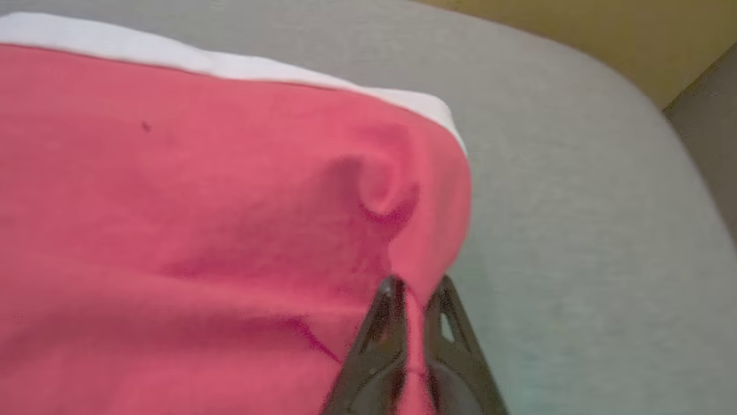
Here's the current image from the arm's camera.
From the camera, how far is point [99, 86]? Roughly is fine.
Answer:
17cm.
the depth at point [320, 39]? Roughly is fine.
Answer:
23cm.
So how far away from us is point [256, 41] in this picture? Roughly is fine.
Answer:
22cm.
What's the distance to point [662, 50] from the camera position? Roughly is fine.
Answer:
38cm.
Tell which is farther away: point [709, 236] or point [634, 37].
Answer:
Point [634, 37].
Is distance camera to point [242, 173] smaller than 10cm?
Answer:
Nope.
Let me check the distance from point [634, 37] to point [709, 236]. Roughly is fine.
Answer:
22cm.
